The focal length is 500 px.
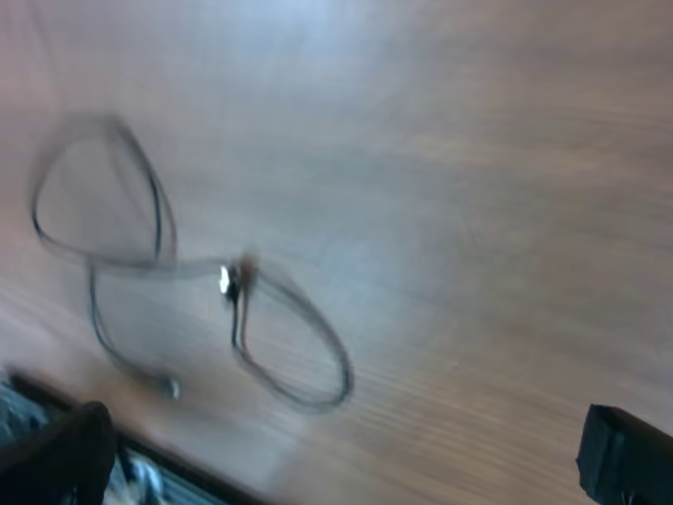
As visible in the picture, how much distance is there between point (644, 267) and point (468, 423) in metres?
0.14

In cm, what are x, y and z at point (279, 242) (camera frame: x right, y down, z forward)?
(-3.6, -0.6, 31.7)

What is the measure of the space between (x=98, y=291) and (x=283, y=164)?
0.26m

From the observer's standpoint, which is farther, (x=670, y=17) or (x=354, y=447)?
(x=354, y=447)

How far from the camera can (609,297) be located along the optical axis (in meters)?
0.23

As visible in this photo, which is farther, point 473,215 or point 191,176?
point 191,176

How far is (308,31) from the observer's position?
24.7 centimetres

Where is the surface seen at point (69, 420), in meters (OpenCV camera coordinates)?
(-0.045, 0.028, 0.085)

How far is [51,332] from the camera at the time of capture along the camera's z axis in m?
0.54

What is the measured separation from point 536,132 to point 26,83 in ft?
1.20

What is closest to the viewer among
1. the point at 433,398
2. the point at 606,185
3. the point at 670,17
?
the point at 670,17

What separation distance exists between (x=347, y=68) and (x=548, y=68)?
0.09 meters

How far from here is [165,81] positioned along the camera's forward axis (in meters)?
0.31

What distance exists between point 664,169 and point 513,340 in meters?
0.11

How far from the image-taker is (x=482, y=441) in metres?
0.30

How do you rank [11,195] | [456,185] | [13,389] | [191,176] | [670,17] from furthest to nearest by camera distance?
[13,389]
[11,195]
[191,176]
[456,185]
[670,17]

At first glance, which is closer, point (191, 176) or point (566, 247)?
point (566, 247)

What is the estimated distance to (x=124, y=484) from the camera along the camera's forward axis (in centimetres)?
53.0

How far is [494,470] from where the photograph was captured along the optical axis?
30.8cm

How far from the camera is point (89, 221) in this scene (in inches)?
16.21

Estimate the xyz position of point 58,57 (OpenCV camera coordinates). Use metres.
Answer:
(-0.192, -0.135, 0.347)

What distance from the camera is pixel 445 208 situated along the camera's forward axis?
25.0 cm

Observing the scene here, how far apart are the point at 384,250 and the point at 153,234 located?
19.1 cm
